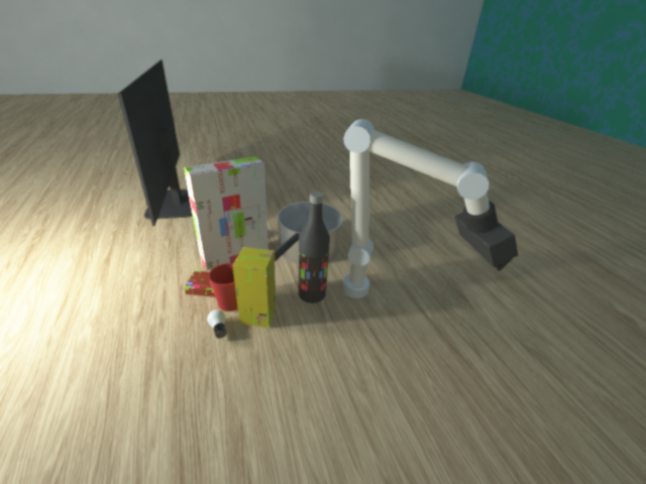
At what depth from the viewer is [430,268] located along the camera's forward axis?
106.3 centimetres

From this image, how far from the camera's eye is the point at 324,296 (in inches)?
36.46

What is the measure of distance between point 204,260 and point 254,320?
0.894 ft

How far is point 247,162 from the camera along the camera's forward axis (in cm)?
91.8

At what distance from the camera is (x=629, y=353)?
2.716 feet

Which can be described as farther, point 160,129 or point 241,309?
point 160,129

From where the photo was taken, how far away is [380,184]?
1565mm

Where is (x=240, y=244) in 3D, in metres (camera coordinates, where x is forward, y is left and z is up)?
(1.014, 0.242, -0.007)

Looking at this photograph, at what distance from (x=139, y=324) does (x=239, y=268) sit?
305mm

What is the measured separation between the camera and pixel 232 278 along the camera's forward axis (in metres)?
0.891

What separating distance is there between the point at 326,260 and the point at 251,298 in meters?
0.202

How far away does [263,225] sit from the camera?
102.4cm

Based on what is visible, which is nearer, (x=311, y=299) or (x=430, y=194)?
(x=311, y=299)

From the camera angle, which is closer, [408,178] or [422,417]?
[422,417]

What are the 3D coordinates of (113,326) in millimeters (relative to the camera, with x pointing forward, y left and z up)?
(813, 494, -199)

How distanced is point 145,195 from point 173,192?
0.980ft

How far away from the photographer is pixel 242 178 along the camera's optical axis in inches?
35.84

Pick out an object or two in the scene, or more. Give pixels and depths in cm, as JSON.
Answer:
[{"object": "bottle", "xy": [313, 253], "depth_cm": 82.0}, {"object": "bulb", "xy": [217, 323], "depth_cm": 79.5}, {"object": "cup", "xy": [224, 290], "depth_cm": 81.7}, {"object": "box", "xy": [199, 284], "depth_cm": 90.8}]
